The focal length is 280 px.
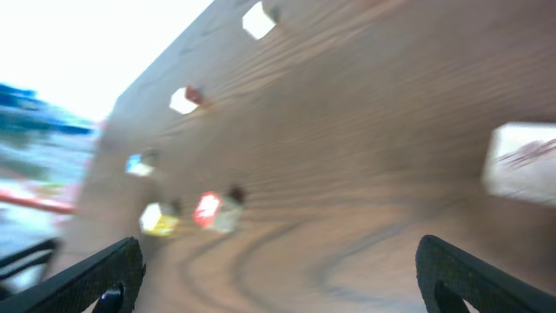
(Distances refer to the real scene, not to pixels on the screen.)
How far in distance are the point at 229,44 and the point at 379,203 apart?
1.253 ft

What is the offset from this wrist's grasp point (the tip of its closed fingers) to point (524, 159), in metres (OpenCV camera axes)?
(0.115, -0.033, 0.034)

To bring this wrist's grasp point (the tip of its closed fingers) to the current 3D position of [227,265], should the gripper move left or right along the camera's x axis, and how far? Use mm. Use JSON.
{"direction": "left", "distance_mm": 48}

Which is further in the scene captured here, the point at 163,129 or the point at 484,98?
the point at 163,129

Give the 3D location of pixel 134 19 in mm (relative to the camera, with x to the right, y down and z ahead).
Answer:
(-393, -376, 777)

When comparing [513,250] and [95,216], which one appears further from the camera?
[95,216]

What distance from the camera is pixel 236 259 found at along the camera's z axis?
0.276 m

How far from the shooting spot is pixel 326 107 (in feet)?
0.880

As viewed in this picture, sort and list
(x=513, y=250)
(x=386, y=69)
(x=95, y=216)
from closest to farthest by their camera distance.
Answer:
1. (x=513, y=250)
2. (x=386, y=69)
3. (x=95, y=216)

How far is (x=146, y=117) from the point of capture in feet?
2.108

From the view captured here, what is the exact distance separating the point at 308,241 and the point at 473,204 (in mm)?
117

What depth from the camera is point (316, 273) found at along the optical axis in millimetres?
213

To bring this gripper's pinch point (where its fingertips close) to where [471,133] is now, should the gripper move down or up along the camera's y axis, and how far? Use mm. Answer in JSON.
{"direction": "up", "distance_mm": 48}

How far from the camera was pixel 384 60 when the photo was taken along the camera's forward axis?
0.241 metres

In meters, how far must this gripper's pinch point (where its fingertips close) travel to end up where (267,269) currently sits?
0.165

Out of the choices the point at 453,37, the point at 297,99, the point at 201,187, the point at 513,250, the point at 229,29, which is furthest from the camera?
the point at 229,29

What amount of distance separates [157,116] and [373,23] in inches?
18.65

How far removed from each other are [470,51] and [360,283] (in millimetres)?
175

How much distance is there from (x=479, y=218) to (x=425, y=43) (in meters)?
0.139

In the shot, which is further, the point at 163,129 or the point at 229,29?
the point at 163,129

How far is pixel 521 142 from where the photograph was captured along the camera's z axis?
131 millimetres

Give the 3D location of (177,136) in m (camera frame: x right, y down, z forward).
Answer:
(-0.167, -0.031, 0.481)

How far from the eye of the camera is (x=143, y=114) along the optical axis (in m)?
0.667

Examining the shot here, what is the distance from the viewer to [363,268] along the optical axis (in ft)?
0.624

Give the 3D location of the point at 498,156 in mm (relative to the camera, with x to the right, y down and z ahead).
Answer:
(109, 1, 136)

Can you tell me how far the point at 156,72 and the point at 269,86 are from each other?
501 mm

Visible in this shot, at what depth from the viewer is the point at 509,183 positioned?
132 mm
